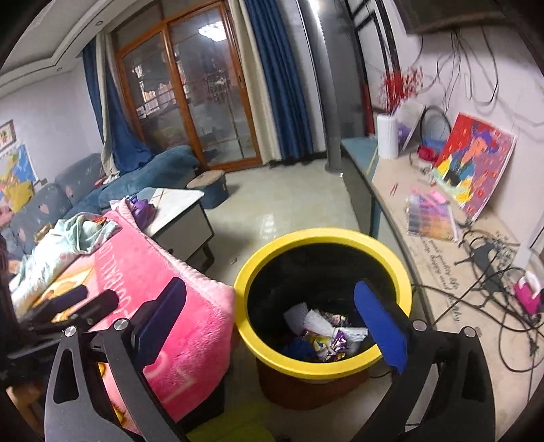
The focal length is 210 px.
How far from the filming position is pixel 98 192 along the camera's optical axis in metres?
1.732

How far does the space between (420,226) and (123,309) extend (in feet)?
2.059

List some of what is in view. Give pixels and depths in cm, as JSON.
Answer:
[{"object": "white vase", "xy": [388, 136], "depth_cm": 73.8}, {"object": "curtains", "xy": [282, 78], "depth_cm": 152.5}, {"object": "floor", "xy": [299, 207], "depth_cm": 143.0}, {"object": "wrappers", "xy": [326, 335], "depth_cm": 37.8}, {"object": "trash bin", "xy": [323, 299], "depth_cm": 44.8}]

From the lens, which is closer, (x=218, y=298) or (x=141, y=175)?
(x=218, y=298)

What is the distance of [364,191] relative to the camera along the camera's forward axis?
743 mm

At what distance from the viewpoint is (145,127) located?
2241 mm

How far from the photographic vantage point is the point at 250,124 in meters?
2.102

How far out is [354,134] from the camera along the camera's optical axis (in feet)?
5.030

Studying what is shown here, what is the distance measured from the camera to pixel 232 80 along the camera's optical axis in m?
1.885

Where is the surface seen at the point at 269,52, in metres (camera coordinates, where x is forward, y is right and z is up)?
(1.376, -0.007, 1.499)

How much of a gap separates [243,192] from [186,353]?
168.2 cm

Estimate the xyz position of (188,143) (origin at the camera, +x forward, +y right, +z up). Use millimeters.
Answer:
(2337, -1021, 994)

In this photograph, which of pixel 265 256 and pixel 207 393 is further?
pixel 265 256

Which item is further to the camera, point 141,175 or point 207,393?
point 141,175

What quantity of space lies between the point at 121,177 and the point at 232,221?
1407 millimetres

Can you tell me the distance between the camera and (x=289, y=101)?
1.657 metres

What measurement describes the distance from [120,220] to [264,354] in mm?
628

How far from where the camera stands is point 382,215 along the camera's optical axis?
590mm
